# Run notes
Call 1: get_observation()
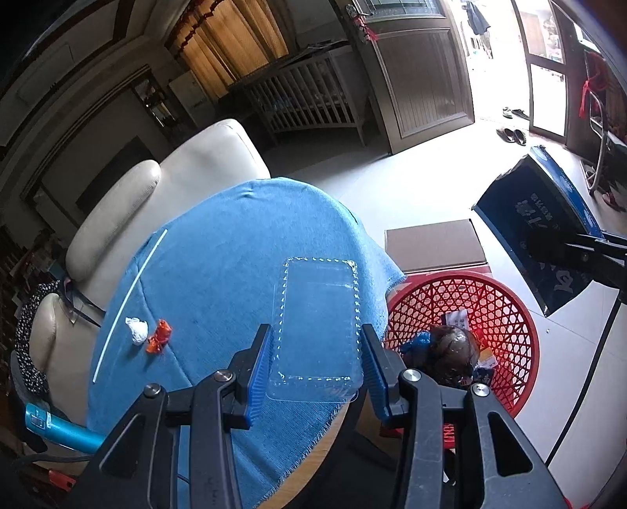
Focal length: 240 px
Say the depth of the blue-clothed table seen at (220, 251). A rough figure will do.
479 mm

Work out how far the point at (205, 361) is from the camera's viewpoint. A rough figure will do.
322 mm

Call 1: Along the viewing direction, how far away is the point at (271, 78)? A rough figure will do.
1621 mm

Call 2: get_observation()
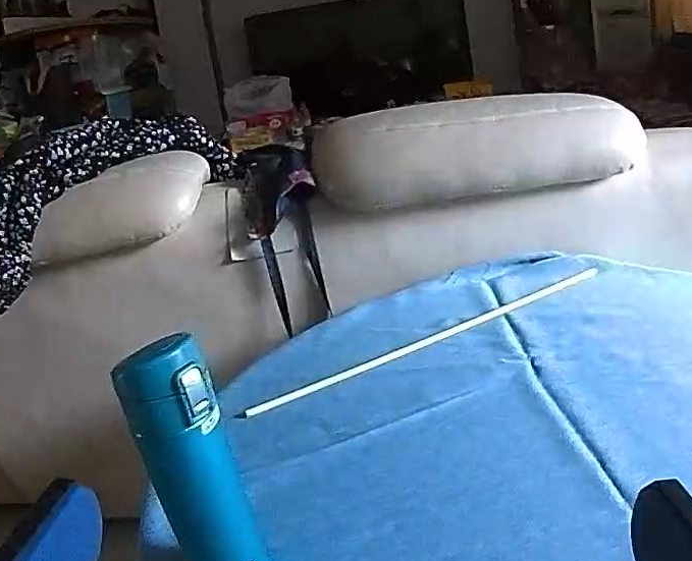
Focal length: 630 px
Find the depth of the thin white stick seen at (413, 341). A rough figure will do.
795 mm

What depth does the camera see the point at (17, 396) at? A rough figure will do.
1072 mm

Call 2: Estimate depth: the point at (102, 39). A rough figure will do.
3191 mm

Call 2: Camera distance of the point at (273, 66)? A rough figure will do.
4482 mm

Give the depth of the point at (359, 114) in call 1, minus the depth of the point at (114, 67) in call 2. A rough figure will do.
-1768 mm

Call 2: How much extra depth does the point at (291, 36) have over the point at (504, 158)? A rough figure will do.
3520 mm

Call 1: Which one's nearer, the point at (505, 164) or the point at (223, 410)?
the point at (223, 410)

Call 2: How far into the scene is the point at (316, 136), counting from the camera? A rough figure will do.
982 mm

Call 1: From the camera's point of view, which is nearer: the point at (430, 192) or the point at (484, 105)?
the point at (430, 192)

